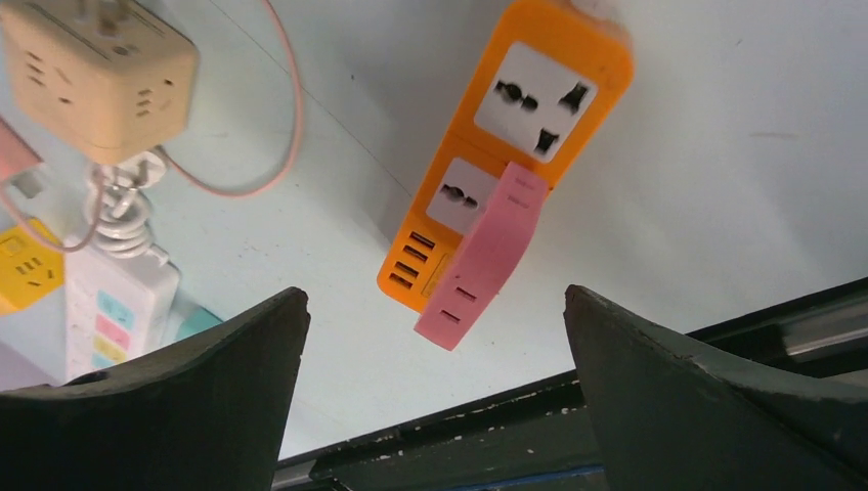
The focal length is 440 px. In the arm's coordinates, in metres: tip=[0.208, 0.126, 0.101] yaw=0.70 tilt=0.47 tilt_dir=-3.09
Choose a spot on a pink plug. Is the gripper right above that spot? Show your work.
Pink plug: at (480, 256)
Where the gripper would land: (436, 297)
Gap right in the picture: about 0.015 m
Gap up in the picture: about 0.020 m
Picture right, in the arm's axes = (cos(yaw), sin(yaw)) = (cos(0.70), sin(0.70)) = (0.765, 0.644)
Picture up, in the arm's axes = (-sin(yaw), cos(yaw)) = (-0.644, 0.765)
Move = gap right * picture right + gap up * picture up = 0.015 * (0.765, 0.644) + 0.020 * (-0.644, 0.765) = (-0.001, 0.025) m
New position = tip + move = (0.208, 0.126) + (-0.001, 0.025) = (0.207, 0.151) m
Distance to move = sqrt((-0.001)^2 + 0.025^2) = 0.025 m
Lined up (within 0.02 m)? 0.025 >= 0.02, so no
